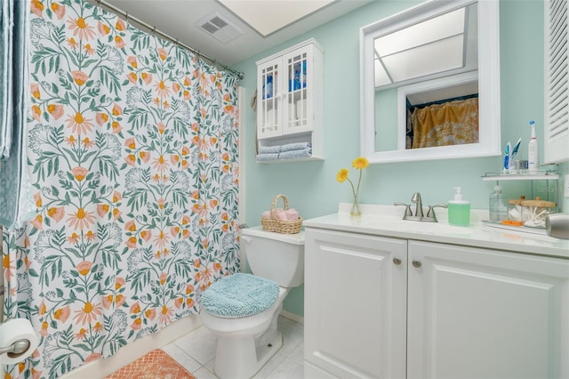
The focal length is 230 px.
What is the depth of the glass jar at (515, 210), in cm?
95.3
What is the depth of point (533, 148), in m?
0.94
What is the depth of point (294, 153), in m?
1.57
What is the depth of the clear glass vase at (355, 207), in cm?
142.8
